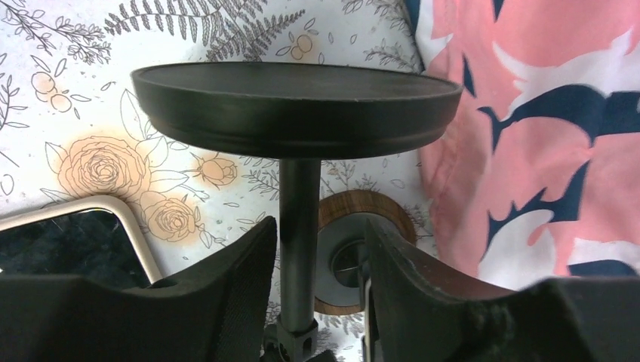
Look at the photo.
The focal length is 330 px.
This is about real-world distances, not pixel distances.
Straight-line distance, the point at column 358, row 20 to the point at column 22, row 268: 21.5cm.
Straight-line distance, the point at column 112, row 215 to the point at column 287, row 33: 13.0cm.
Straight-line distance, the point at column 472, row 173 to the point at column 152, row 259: 19.3cm.
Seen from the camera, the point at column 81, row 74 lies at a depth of 15.2cm.
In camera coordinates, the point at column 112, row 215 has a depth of 16.6cm.
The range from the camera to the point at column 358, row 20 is 17.6cm.
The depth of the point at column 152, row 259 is 18.6cm.
